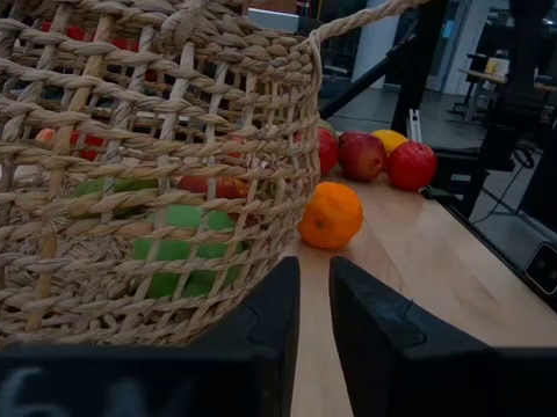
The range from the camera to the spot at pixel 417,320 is 2.7 inches.
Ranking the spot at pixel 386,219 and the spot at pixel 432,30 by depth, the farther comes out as the spot at pixel 432,30.
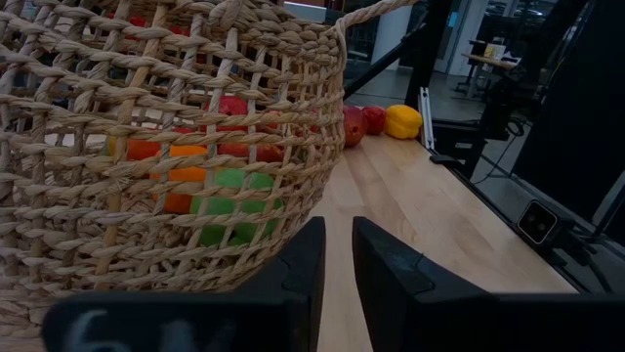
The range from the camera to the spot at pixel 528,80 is 27.4 inches.
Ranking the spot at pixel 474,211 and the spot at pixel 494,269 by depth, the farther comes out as the spot at pixel 474,211.
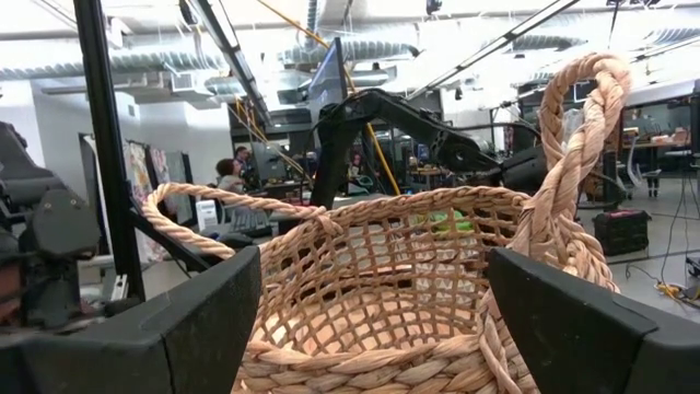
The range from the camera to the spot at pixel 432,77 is 210.4 inches.
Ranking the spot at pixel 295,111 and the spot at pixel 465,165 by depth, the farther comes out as the spot at pixel 295,111.
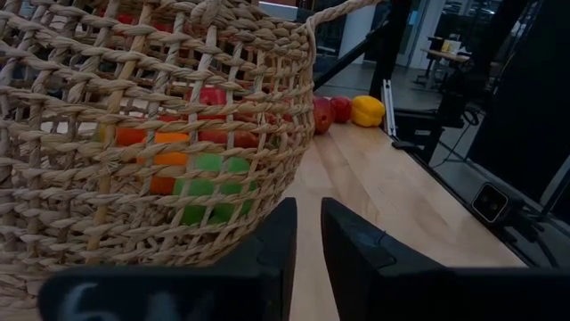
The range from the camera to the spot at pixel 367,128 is 27.6 inches.
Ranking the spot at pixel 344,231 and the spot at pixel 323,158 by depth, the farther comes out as the spot at pixel 323,158.
